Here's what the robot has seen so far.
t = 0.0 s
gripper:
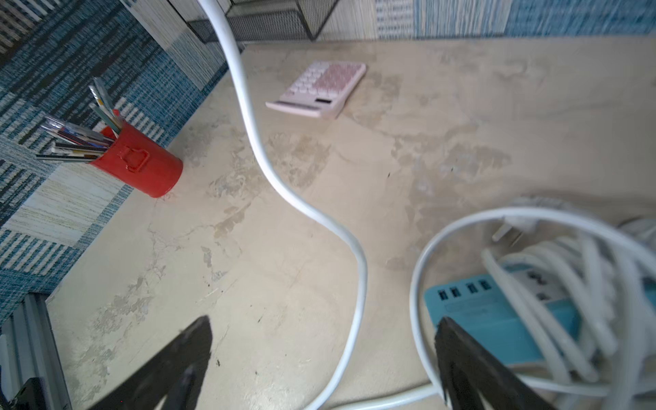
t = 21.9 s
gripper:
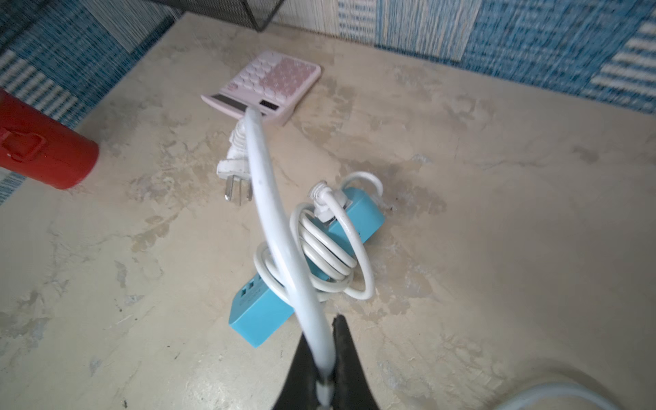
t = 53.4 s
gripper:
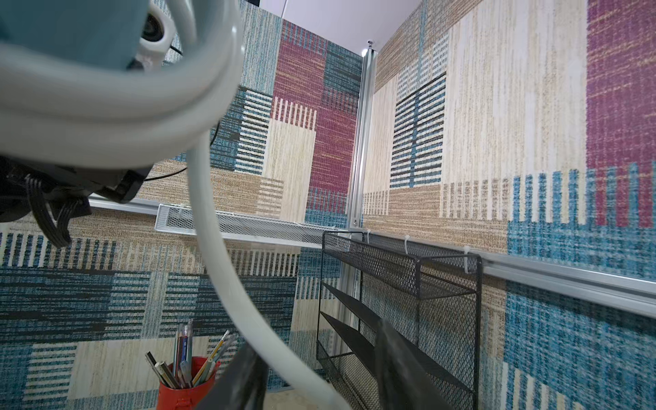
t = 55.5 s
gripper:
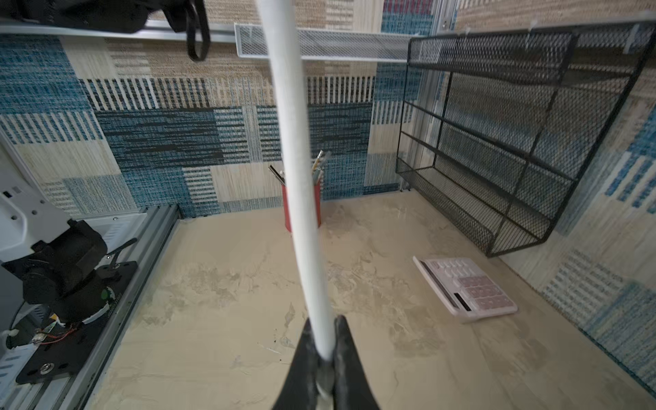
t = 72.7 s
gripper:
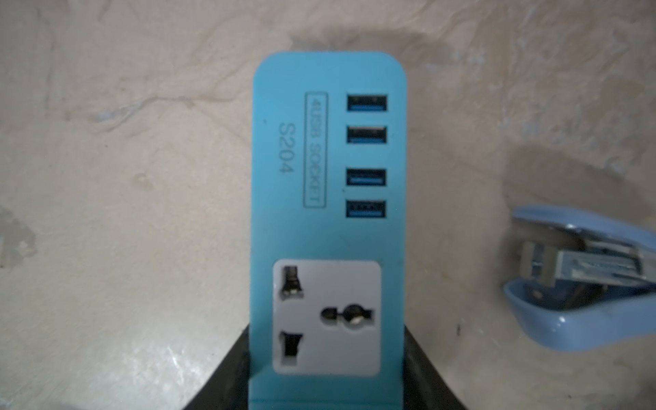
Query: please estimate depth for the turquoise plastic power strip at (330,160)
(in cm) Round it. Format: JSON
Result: {"answer_cm": 7}
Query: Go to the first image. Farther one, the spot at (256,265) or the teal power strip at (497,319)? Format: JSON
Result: {"answer": "spot at (256,265)"}
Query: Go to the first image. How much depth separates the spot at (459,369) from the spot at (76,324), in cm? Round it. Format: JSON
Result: {"answer_cm": 31}
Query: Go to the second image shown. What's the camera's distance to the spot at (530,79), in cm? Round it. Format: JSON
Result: {"answer_cm": 30}
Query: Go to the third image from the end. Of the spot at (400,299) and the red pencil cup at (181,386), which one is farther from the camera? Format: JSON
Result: {"answer": "spot at (400,299)"}
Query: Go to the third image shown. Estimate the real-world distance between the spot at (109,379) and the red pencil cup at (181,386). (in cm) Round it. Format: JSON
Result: {"answer_cm": 26}
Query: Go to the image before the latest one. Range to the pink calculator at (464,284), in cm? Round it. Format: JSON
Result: {"answer_cm": 41}
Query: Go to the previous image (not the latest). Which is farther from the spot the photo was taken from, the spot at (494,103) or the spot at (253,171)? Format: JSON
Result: {"answer": "spot at (253,171)"}
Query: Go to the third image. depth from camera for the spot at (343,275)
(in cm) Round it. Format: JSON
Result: {"answer_cm": 73}
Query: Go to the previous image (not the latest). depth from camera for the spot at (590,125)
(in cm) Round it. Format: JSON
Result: {"answer_cm": 35}
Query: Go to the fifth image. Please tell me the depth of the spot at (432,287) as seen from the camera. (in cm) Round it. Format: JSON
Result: {"answer_cm": 10}
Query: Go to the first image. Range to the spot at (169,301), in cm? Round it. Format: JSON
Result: {"answer_cm": 34}
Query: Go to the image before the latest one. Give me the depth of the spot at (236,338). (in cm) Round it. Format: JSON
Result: {"answer_cm": 36}
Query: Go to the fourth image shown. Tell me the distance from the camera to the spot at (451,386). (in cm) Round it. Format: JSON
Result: {"answer_cm": 31}
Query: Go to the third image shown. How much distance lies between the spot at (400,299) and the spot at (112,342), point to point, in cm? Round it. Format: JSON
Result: {"answer_cm": 65}
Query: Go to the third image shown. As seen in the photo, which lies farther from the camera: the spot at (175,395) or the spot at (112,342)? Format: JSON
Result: {"answer": "spot at (112,342)"}
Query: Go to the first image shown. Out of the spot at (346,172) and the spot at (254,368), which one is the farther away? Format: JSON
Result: {"answer": "spot at (346,172)"}
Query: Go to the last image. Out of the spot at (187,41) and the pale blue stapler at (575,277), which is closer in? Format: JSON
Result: {"answer": "pale blue stapler at (575,277)"}
